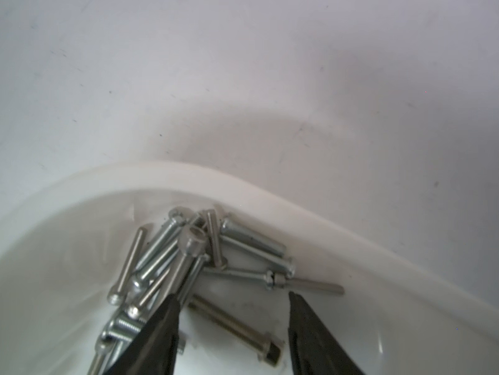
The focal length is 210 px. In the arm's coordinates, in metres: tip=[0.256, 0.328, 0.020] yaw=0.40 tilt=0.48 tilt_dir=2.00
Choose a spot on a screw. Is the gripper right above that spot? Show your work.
Screw: pixel (233, 229)
Spot straight below the gripper: (230, 295)
Gap right in the picture: about 0.002 m
Gap up in the picture: about 0.032 m
Picture right, in the arm's axes = (cos(yaw), sin(yaw)) = (cos(0.40), sin(0.40)) = (0.921, 0.389)
Picture up, in the arm's axes = (-sin(yaw), cos(yaw)) = (-0.389, 0.921)
Move = gap right * picture right + gap up * picture up = 0.002 * (0.921, 0.389) + 0.032 * (-0.389, 0.921) = (-0.011, 0.030) m
Goal = tip + move = (0.256, 0.328) + (-0.011, 0.030) = (0.245, 0.358) m
Length of the move = sqrt((-0.011)^2 + 0.030^2) = 0.032 m
Lined up (within 0.02 m)? 0.032 >= 0.02, so no
